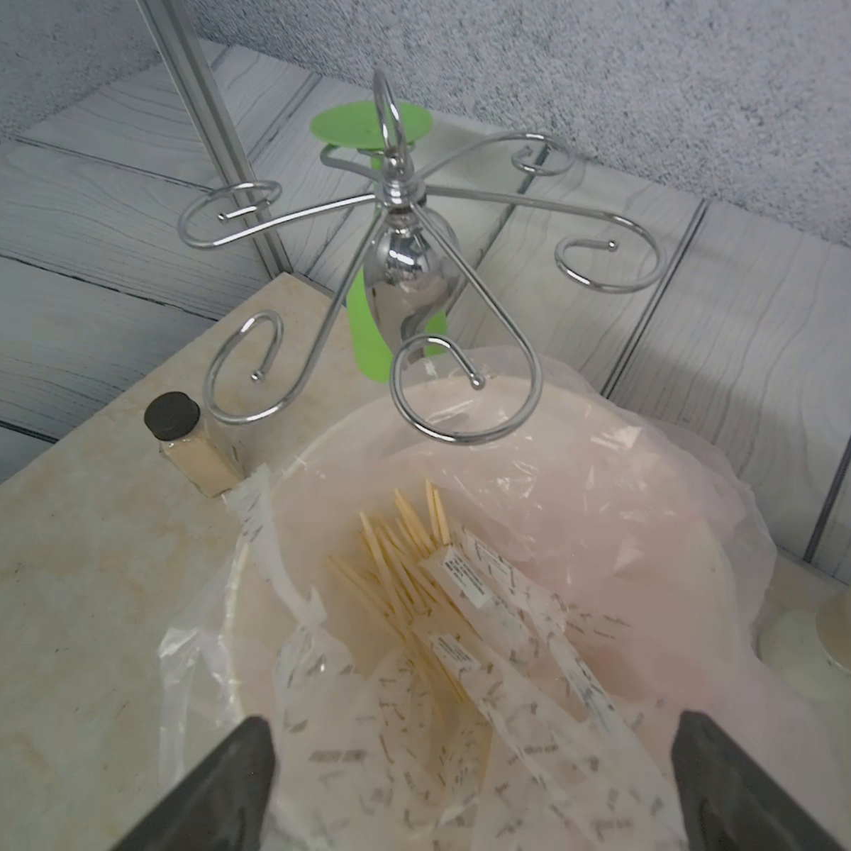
If the packaging is dragged toward the spice jar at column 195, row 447, which side of the packaging leads, right or left?

Left

Towing the spice jar and the packaging away from the lens together, is the packaging the trailing one?

Yes

Panning a tight window horizontally from the packaging toward the spice jar: is that a pan to the left or right?

Left

With two side-by-side cameras at this spot, which would have the smaller pixel offset between views: the packaging or the spice jar?

The spice jar

